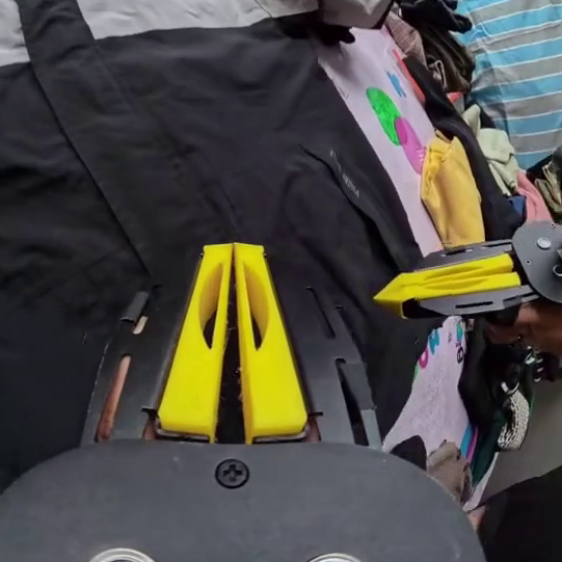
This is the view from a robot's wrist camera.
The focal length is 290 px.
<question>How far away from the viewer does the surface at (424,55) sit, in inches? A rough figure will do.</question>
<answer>Looks like 30 in.</answer>
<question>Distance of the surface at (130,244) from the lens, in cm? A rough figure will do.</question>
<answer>The depth is 17 cm.</answer>
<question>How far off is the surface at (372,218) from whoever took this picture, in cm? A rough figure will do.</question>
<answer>Maybe 35 cm.</answer>
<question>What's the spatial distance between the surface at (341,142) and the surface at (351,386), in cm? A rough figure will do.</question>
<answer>Around 33 cm, point to point.</answer>
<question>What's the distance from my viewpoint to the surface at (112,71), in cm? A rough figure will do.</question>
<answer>I'd estimate 17 cm.</answer>
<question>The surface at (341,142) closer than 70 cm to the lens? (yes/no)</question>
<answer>yes</answer>
